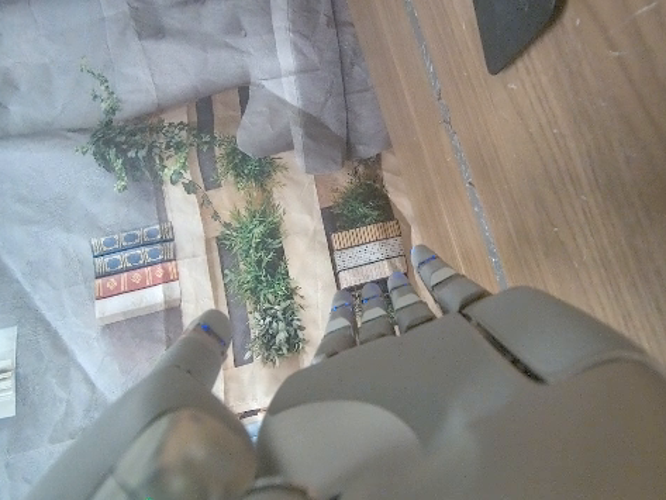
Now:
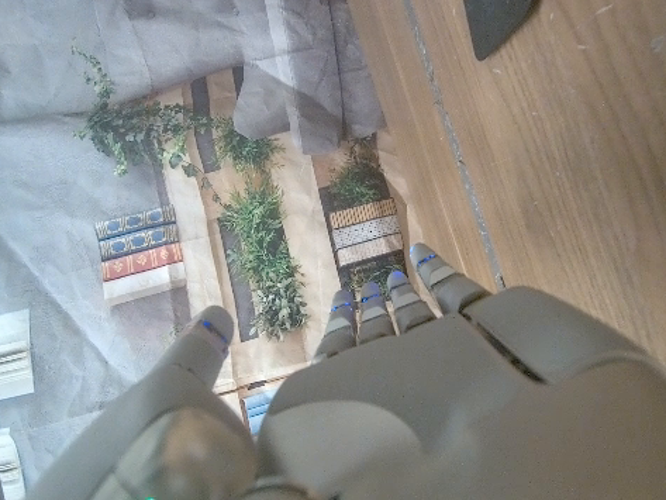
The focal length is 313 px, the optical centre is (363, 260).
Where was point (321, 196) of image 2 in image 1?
[323, 216]
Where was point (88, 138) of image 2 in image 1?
[89, 154]
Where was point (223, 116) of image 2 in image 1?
[226, 134]
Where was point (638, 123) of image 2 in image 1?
out of view
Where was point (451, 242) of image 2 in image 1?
[457, 264]
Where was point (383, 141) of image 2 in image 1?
[388, 162]
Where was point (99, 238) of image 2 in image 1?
[94, 255]
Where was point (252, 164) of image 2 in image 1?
[254, 182]
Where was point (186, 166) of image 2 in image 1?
[186, 183]
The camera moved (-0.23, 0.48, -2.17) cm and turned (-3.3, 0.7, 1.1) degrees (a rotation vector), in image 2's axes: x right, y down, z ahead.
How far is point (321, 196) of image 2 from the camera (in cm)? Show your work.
Same point in image 1: (323, 216)
Lens distortion: small
With the camera's turn undone = (323, 216) rotated by (3.3, -0.7, -1.1) degrees = (318, 198)
Shift in x = 318 - 321 = -3 px, too small to triangulate
Estimated depth ≈ 55.7 cm
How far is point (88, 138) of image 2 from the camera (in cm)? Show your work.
Same point in image 1: (89, 154)
Lens distortion: small, but non-square pixels can throw off triangulation
Estimated depth ≈ 55.7 cm
